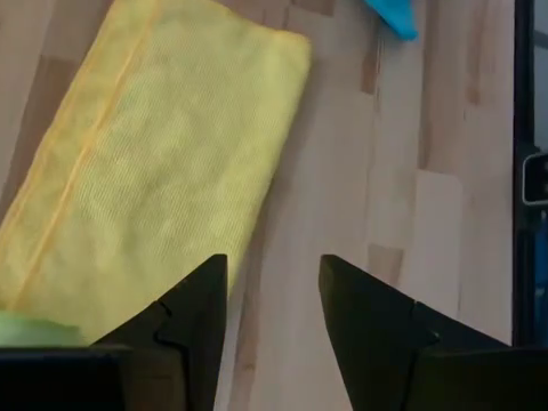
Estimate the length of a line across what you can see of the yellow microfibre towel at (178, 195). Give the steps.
Real size ≈ 16.4 cm
Edges: (47, 130), (252, 232)
Size in the image = √((252 − 47)² + (232 − 130)²) = 229 px
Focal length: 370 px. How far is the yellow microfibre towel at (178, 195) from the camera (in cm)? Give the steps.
Distance from the camera = focal length × real size ÷ size in the image = 370 × 16.4 ÷ 229 = 26.5 cm
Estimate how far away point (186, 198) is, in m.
0.272
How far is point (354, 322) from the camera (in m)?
0.081
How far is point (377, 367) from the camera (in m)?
0.072
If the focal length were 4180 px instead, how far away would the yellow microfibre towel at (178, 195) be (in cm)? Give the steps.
Distance from the camera = focal length × real size ÷ size in the image = 4180 × 16.4 ÷ 229 = 299.4 cm
